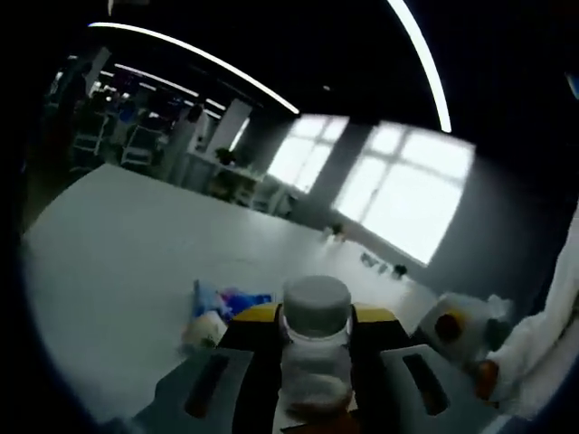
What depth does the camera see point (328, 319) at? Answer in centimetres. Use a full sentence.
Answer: Relative to the camera, point (328, 319) sits at a depth of 8.3 cm.
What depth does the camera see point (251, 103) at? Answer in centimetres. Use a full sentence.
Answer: Relative to the camera, point (251, 103) sits at a depth of 475.6 cm.
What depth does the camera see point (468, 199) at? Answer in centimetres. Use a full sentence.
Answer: Relative to the camera, point (468, 199) sits at a depth of 168.9 cm.
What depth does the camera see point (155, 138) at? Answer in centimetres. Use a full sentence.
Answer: Relative to the camera, point (155, 138) sits at a depth of 164.4 cm.
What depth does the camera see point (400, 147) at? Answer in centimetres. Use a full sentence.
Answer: Relative to the camera, point (400, 147) sits at a depth of 246.6 cm.
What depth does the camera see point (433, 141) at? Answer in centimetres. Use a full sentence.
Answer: Relative to the camera, point (433, 141) sits at a depth of 209.5 cm.
